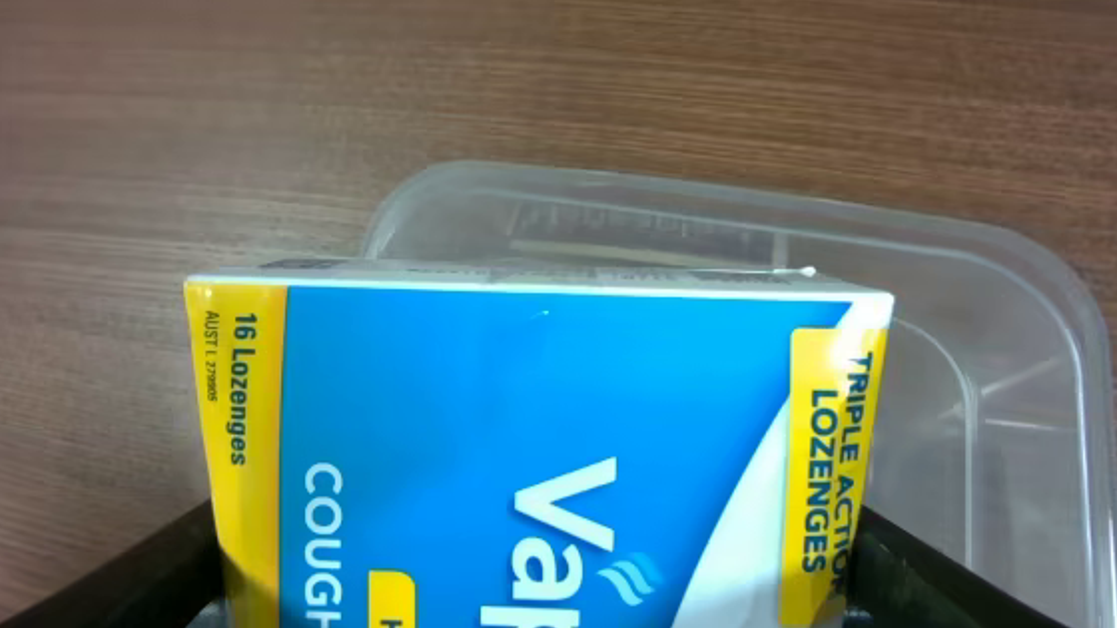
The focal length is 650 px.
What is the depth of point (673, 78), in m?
0.25
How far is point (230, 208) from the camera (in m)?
0.26
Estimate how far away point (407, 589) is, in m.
0.07
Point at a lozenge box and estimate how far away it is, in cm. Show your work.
Position in the image: (529, 451)
Opposite edges: (206, 445), (868, 445)
Span in pixels = 868 - 206 = 662 px
Physical span ≈ 7.5 cm
Distance = focal length × physical span / span in pixels = 650 × 7.5 / 662 = 7.4 cm
